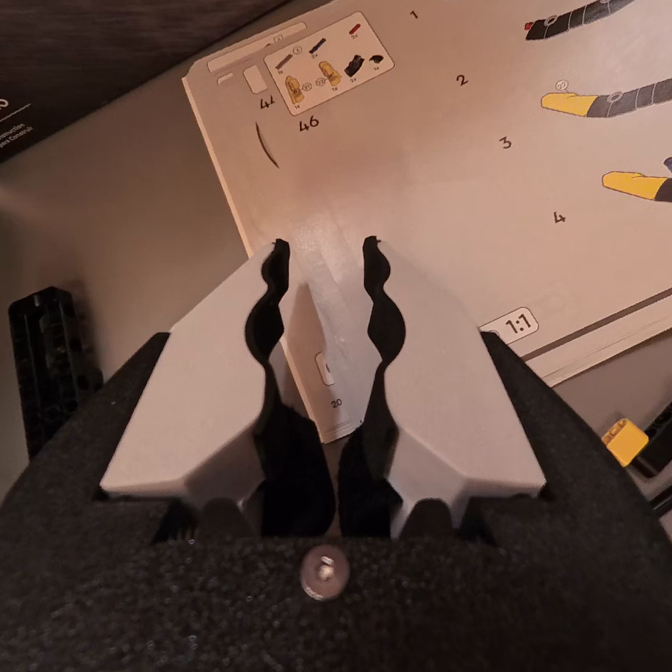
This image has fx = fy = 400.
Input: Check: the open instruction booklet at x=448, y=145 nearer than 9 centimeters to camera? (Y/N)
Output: N
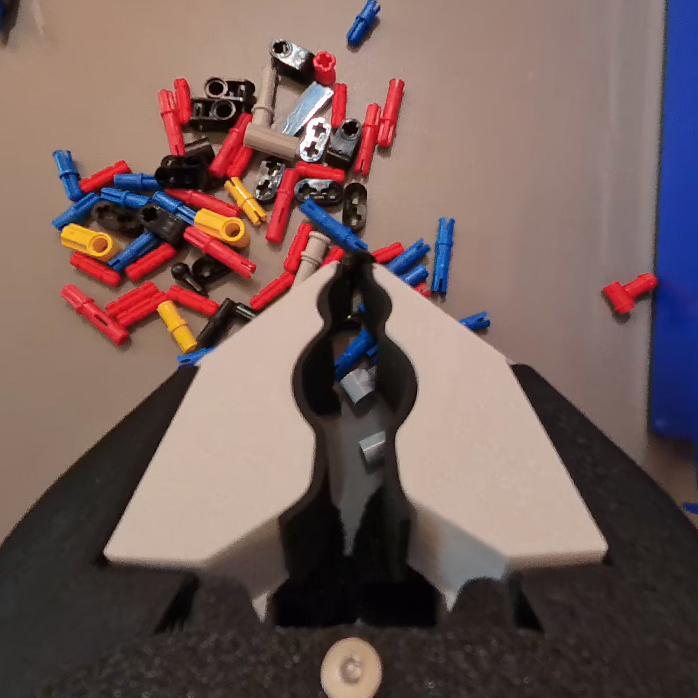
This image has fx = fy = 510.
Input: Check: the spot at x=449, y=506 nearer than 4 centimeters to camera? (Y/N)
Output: N
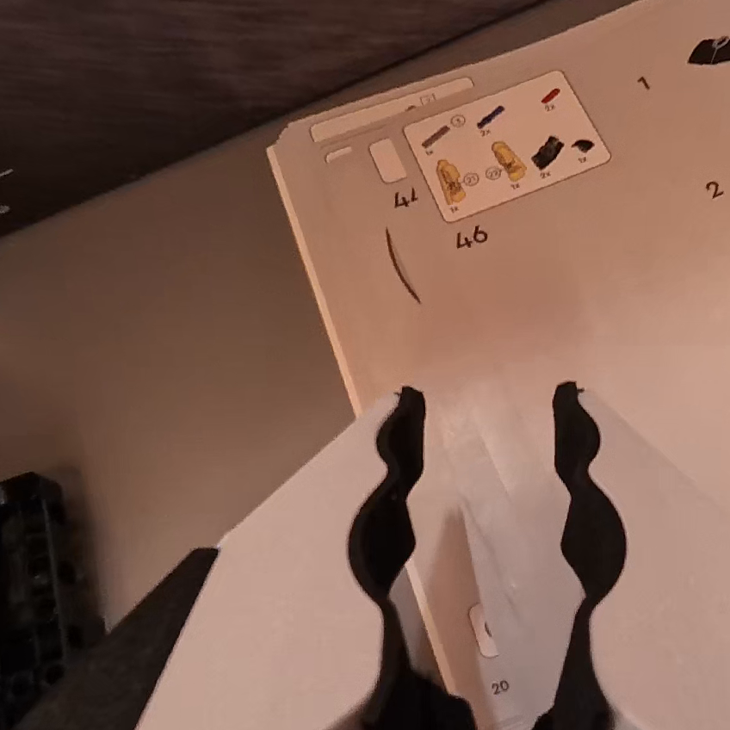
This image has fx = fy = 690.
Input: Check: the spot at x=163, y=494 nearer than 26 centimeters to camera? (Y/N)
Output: Y
